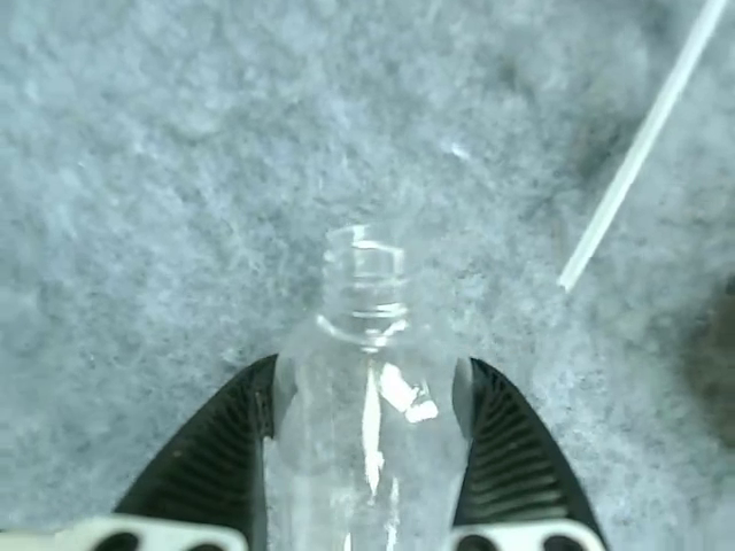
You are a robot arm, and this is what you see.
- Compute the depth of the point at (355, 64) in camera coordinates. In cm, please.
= 10.6
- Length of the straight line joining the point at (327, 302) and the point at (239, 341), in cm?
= 2.6
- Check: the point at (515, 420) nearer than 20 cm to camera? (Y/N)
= Y
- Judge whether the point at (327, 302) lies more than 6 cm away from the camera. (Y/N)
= Y
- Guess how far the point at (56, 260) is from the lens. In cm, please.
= 11.7
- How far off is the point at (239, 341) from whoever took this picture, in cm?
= 12.6
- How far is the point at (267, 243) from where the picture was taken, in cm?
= 11.8
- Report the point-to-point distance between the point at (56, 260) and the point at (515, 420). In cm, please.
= 10.6
